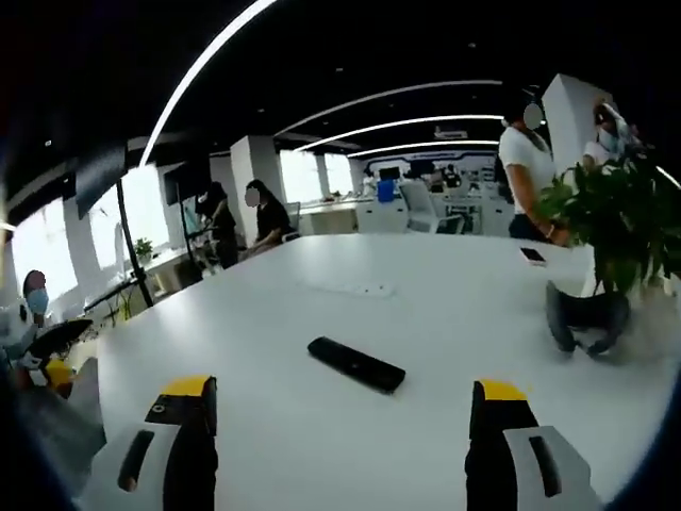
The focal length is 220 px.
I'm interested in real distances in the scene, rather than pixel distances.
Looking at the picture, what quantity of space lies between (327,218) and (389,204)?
94.0cm

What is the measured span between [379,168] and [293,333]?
5231 mm

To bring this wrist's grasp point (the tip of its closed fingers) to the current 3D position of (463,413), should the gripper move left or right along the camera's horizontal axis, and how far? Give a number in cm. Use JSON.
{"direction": "right", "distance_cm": 11.9}

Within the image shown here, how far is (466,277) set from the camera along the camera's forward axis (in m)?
0.48

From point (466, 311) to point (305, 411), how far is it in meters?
0.31

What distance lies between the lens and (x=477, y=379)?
8.50 inches

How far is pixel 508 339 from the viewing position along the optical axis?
26.1 cm

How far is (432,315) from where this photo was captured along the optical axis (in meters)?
0.37

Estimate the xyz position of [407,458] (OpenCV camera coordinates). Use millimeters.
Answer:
(61, 173, 149)

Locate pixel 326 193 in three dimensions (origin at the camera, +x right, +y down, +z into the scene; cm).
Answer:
(-36.4, -190.5, 513.2)

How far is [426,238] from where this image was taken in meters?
0.85

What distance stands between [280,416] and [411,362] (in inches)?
7.11

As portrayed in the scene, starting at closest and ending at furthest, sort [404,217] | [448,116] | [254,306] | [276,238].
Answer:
1. [254,306]
2. [276,238]
3. [404,217]
4. [448,116]

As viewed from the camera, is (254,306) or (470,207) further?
(470,207)

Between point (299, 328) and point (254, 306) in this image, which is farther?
point (254, 306)

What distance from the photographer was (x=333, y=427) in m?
0.20

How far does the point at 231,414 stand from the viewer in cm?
21.5

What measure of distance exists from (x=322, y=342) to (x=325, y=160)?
539.3cm

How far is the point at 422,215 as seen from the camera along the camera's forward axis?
6.285ft

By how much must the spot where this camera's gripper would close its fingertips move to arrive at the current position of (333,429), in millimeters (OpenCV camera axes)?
(-19, 110, 67)

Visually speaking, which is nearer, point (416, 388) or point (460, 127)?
point (416, 388)

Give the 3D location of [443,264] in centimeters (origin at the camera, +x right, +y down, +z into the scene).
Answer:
(28.3, -2.3, 57.9)

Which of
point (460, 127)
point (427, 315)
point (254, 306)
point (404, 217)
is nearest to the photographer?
point (427, 315)

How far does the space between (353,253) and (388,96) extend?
340.4 cm

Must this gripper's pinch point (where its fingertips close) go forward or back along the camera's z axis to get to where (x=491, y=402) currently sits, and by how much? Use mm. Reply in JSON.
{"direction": "back", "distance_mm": 59}

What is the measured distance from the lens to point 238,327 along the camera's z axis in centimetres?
41.7

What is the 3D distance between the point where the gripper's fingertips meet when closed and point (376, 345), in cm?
20.5
